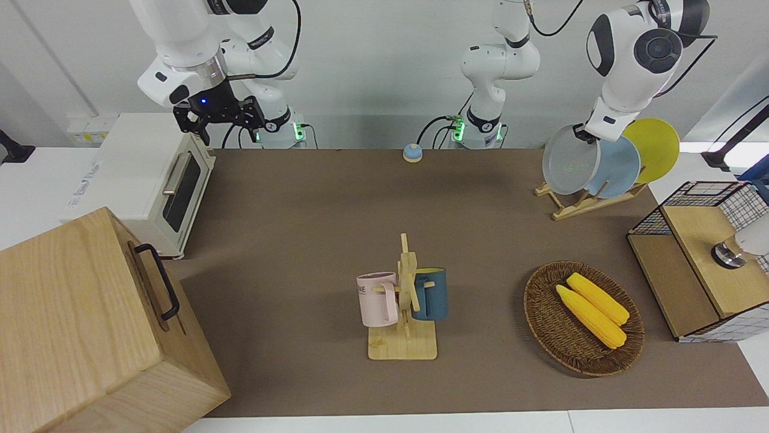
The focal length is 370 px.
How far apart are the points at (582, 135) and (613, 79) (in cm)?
20.0
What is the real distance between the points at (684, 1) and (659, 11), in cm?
3.9
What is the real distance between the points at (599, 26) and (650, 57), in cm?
12.2
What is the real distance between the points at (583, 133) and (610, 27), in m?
0.258
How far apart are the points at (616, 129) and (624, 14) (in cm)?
20.2
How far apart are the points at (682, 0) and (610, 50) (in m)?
0.129
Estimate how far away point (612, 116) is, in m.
0.725
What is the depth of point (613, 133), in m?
0.726
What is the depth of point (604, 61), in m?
0.666
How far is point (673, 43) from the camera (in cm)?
58.7
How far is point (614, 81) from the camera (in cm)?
66.4
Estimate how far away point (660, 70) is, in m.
0.594
